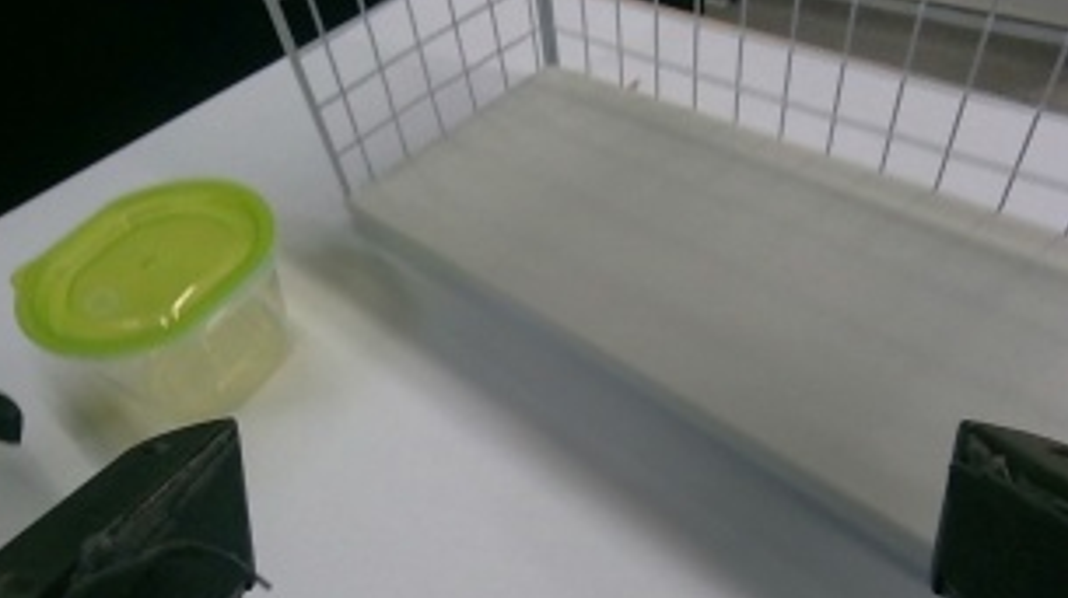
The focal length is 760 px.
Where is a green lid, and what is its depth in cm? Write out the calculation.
Pixel: (152, 264)
Opposite edges: (30, 334), (261, 202)
Apparent size = sqrt((261 - 30)^2 + (334 - 202)^2) = 266 px
Real size ≈ 10.0 cm
Depth = focal length * real size / apparent size = 760 * 10.0 / 266 = 28.6 cm
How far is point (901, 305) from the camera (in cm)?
28.2
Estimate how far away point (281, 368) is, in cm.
33.9
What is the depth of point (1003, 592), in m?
0.08
